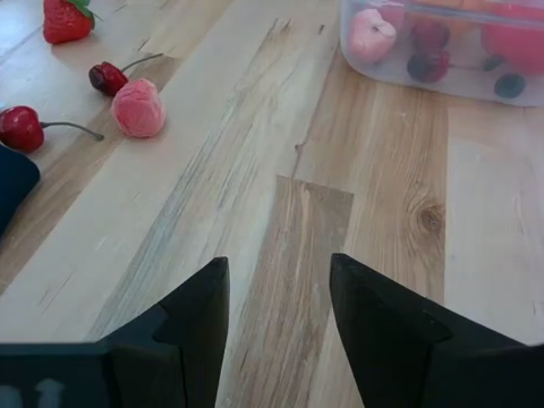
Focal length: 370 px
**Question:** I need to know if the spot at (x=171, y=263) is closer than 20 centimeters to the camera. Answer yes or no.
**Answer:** yes

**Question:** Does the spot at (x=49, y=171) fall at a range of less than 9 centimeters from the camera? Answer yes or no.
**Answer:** no

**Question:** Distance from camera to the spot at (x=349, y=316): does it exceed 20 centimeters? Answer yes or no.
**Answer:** no

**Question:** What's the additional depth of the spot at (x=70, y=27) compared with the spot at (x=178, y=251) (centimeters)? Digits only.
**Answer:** 9.1

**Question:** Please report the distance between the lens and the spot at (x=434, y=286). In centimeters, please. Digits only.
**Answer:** 16.0

